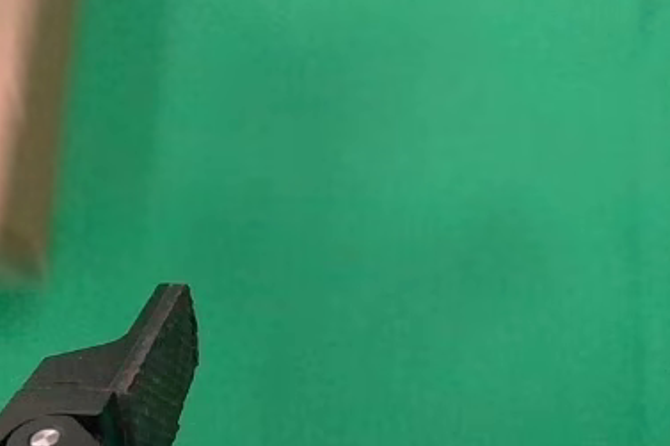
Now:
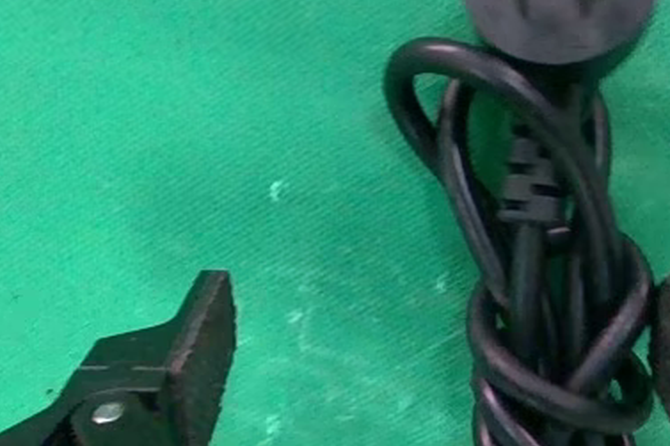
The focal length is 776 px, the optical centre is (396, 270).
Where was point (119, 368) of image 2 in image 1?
on the gripper
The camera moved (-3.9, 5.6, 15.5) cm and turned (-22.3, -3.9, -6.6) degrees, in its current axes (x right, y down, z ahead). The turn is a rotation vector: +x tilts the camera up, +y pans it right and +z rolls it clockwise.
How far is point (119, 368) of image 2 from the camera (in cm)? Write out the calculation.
Same point in image 1: it moves with the camera, so can't triangulate
Estimated depth ≈ 12.6 cm
